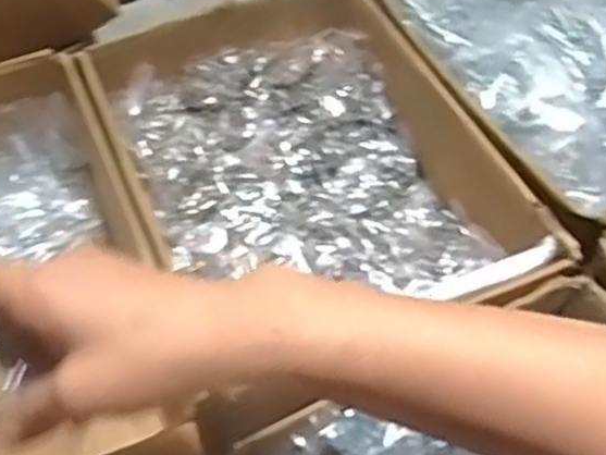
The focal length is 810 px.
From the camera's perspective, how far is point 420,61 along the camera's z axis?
0.62 meters

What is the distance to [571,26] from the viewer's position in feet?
2.18

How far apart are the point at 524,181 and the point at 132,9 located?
0.46 meters

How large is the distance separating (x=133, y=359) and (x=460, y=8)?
0.47 meters

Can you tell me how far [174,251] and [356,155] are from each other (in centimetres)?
17.6

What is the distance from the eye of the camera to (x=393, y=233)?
0.66m

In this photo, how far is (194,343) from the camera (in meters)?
0.32

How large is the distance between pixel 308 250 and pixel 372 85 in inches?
6.06

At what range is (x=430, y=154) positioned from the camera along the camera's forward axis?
0.65m

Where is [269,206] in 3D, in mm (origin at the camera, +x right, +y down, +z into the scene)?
(-29, -18, 661)

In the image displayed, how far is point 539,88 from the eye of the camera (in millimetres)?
643

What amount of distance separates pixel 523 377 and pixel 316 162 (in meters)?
0.37

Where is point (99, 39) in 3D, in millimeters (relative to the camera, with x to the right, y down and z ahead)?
(-208, -192, 801)

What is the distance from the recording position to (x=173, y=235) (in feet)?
2.06

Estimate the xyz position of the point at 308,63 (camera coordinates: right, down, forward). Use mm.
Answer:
(4, -141, 692)

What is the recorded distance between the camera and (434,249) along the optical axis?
63.3 cm

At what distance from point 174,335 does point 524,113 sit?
0.41 meters

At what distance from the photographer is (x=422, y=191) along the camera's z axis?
0.68 meters
